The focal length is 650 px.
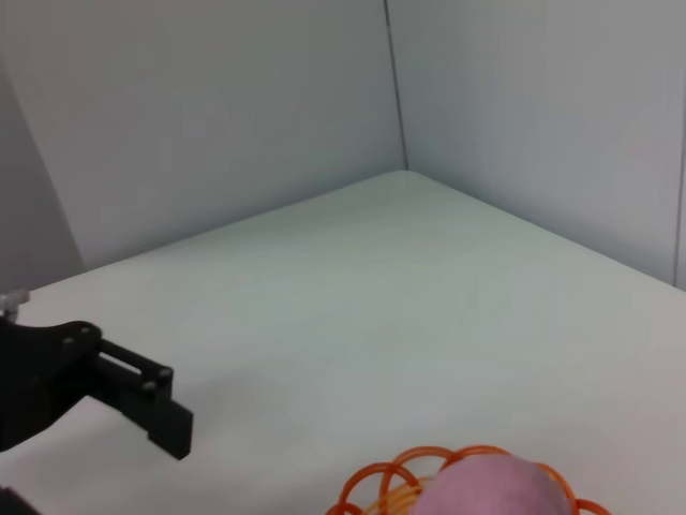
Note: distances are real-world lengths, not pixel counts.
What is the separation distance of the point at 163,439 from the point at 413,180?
0.572 m

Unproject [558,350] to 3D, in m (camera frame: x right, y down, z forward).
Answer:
(0.138, 0.060, 0.432)

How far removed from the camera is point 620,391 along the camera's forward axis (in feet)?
1.274

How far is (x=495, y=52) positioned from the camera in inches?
23.32

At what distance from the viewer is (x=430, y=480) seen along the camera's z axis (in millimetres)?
311

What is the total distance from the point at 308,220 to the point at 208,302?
0.176 meters

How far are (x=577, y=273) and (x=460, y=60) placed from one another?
10.08 inches

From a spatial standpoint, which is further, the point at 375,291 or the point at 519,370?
the point at 375,291

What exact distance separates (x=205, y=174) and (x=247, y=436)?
392mm

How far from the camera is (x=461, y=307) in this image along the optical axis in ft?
1.646

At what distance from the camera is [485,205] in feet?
2.188

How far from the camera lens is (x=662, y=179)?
1.560 ft

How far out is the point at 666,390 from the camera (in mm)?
382

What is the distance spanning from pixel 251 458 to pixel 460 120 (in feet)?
1.416

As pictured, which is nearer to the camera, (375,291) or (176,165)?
(375,291)

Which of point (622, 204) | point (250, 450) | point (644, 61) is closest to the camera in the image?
point (250, 450)

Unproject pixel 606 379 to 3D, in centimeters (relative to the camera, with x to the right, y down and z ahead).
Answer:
(15.6, 7.3, 39.9)

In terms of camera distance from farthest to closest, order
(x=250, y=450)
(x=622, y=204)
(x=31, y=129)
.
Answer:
(x=31, y=129)
(x=622, y=204)
(x=250, y=450)

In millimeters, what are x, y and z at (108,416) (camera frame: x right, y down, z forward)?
(-168, 110, 456)

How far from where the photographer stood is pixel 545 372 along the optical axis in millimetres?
415

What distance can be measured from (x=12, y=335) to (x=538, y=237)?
446 millimetres

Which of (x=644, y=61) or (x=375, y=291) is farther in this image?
(x=375, y=291)

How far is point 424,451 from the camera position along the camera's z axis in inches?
12.13
